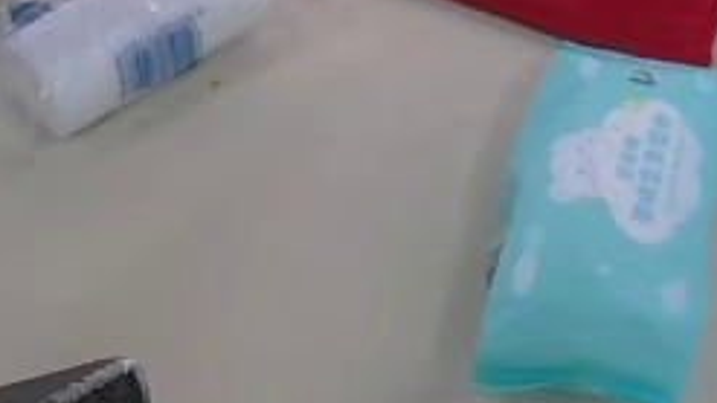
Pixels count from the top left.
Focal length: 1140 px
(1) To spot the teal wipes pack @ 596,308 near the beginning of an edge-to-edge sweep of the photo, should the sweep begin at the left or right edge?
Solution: right
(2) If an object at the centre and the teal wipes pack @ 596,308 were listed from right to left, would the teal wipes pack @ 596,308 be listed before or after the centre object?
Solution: before
